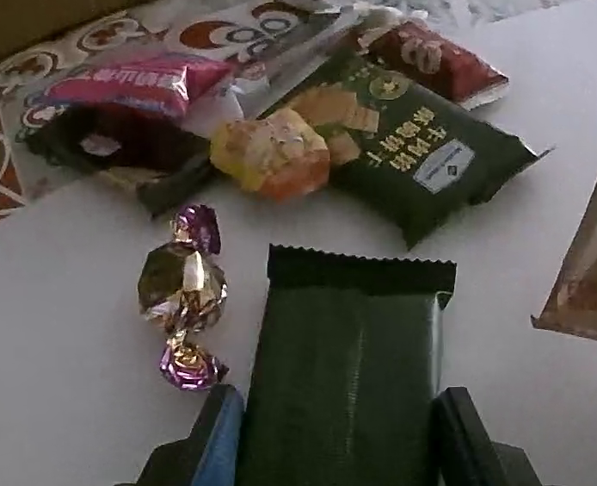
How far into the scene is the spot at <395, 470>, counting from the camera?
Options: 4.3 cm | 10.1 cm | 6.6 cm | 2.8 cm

10.1 cm

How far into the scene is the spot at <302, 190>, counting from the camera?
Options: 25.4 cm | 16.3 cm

16.3 cm

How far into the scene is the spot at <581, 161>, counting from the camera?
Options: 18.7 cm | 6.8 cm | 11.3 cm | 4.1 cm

18.7 cm

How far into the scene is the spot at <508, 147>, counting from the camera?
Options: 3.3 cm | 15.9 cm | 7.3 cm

15.9 cm

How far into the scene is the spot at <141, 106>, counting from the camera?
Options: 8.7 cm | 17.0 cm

17.0 cm

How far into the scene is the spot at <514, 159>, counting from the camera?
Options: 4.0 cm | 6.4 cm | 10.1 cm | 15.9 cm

15.9 cm

